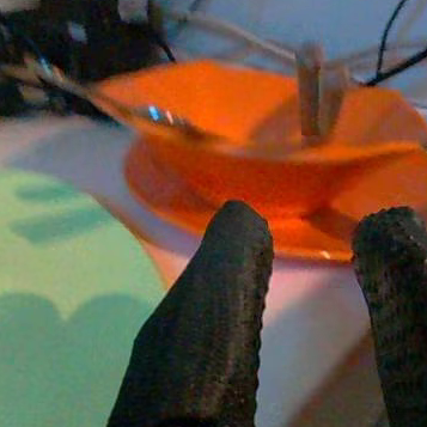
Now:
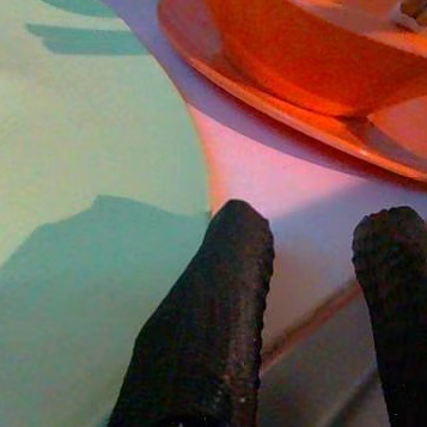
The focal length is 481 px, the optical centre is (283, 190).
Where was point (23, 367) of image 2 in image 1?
out of view
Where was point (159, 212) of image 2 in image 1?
hidden
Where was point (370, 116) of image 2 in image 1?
[330, 205]
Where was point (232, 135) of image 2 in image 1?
hidden
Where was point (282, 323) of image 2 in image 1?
out of view
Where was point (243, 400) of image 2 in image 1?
on the gripper
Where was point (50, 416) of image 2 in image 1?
out of view
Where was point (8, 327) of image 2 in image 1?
out of view
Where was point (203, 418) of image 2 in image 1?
on the gripper
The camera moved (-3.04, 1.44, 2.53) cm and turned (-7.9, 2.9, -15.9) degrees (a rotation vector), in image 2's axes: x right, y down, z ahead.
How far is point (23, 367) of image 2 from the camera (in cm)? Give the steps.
In image 1: out of view, so can't triangulate
Estimated depth ≈ 8.2 cm
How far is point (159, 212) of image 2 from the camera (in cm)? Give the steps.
In image 1: hidden, so can't triangulate
Estimated depth ≈ 12.3 cm
